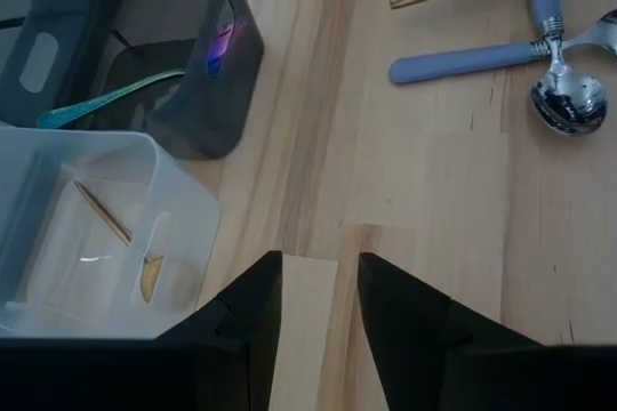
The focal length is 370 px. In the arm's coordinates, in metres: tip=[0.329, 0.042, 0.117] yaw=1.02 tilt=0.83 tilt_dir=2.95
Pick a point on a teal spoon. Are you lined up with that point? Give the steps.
Teal spoon: pixel (55, 119)
Spot straight below the gripper: (386, 321)
Error right in the image ≈ -0.254 m
Error up in the image ≈ 0.173 m
Image right, in the arm's axes = (cos(yaw), sin(yaw)) = (cos(1.02), sin(1.02)) = (0.523, 0.852)
Image up, in the arm's axes = (-sin(yaw), cos(yaw)) = (-0.852, 0.523)
Move = error right × image right + error up × image up = -0.254 × (0.523, 0.852) + 0.173 × (-0.852, 0.523) = (-0.280, -0.126) m
New position = tip + move = (0.329, 0.042) + (-0.280, -0.126) = (0.049, -0.084) m
Length of the move = √((-0.280)² + (-0.126)²) = 0.307 m
Lined up (within 0.02 m)? 0.307 ≥ 0.02, so no
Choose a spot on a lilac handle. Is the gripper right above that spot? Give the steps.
Lilac handle: pixel (433, 66)
Spot straight below the gripper: (386, 321)
Error right in the image ≈ 0.051 m
Error up in the image ≈ 0.160 m
Image right, in the arm's axes = (cos(yaw), sin(yaw)) = (cos(1.02), sin(1.02)) = (0.523, 0.852)
Image up, in the arm's axes = (-sin(yaw), cos(yaw)) = (-0.852, 0.523)
Move = error right × image right + error up × image up = 0.051 × (0.523, 0.852) + 0.160 × (-0.852, 0.523) = (-0.110, 0.127) m
New position = tip + move = (0.329, 0.042) + (-0.110, 0.127) = (0.219, 0.169) m
Length of the move = √((-0.110)² + 0.127²) = 0.168 m
Lined up (within 0.02 m)? 0.168 ≥ 0.02, so no
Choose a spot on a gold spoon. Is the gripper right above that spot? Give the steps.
Gold spoon: pixel (151, 267)
Spot straight below the gripper: (386, 321)
Error right in the image ≈ -0.128 m
Error up in the image ≈ 0.031 m
Image right, in the arm's axes = (cos(yaw), sin(yaw)) = (cos(1.02), sin(1.02)) = (0.523, 0.852)
Image up, in the arm's axes = (-sin(yaw), cos(yaw)) = (-0.852, 0.523)
Move = error right × image right + error up × image up = -0.128 × (0.523, 0.852) + 0.031 × (-0.852, 0.523) = (-0.093, -0.093) m
New position = tip + move = (0.329, 0.042) + (-0.093, -0.093) = (0.236, -0.051) m
Length of the move = √((-0.093)² + (-0.093)²) = 0.132 m
Lined up (within 0.02 m)? 0.132 ≥ 0.02, so no
